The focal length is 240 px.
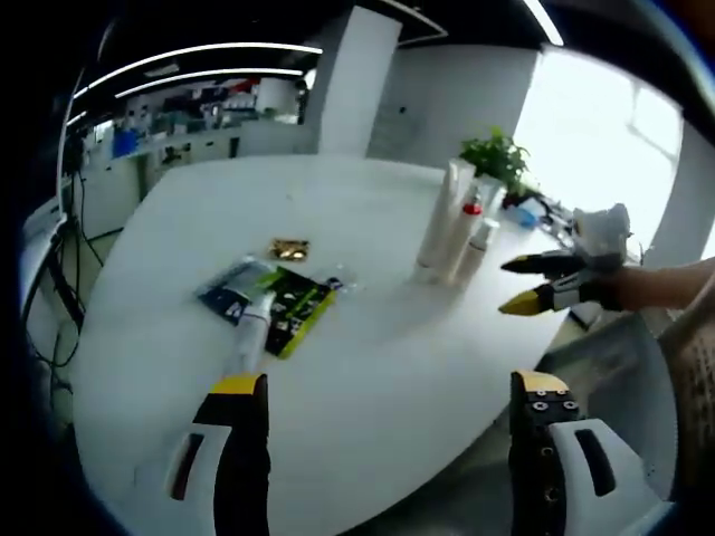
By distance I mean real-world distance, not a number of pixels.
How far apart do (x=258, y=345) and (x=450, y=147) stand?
9.713 feet

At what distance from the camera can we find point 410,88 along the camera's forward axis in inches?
96.91

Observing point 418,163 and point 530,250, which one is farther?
point 418,163

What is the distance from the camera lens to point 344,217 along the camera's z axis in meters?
0.49

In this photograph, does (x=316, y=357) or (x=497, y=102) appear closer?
(x=316, y=357)

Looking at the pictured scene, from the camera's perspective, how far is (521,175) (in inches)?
35.13

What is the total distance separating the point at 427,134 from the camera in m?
2.61

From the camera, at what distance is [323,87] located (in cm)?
201.8

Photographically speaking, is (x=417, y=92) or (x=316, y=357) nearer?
(x=316, y=357)

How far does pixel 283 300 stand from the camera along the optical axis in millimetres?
265

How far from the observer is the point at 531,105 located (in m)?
1.58

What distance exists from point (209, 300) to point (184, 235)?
0.669ft

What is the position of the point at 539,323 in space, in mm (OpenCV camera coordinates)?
(279, 85, 343)

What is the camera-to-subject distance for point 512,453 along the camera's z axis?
6.4 centimetres

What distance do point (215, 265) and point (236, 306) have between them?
0.10m

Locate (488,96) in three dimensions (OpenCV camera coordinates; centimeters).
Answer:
(120.9, -198.7, 187.7)

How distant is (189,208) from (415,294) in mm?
523
